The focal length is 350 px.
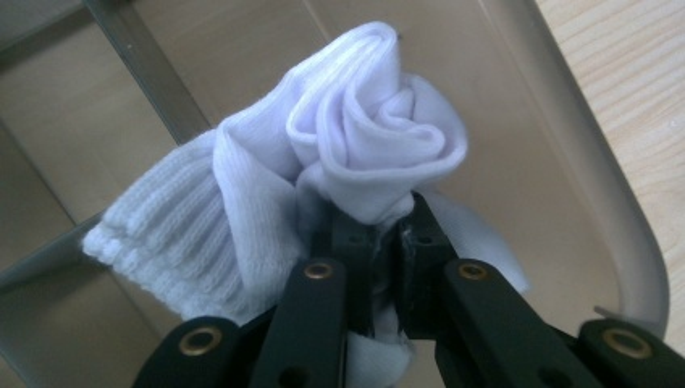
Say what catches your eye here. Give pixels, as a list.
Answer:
- clear plastic bin (598, 186)
- rolled white sock (348, 138)

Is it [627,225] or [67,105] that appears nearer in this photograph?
[627,225]

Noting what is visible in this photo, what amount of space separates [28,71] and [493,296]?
6.25 inches

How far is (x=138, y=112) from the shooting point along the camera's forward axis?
0.410 ft

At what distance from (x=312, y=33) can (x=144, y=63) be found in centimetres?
6.1

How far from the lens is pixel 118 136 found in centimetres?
12.5

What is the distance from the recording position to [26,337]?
0.085m

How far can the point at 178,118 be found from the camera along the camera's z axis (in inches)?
4.99

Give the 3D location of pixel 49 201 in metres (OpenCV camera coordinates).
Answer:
(-0.101, 0.002, 0.120)

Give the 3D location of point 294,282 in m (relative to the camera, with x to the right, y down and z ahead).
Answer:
(-0.009, 0.017, 0.067)

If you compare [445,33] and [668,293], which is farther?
[445,33]

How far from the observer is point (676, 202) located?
0.153 metres

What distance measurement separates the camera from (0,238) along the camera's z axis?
95 mm

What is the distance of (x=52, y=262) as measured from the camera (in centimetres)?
9.4

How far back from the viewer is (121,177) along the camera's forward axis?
4.94 inches

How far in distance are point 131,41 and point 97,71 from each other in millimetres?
16

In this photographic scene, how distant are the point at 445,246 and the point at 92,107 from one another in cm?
12.7
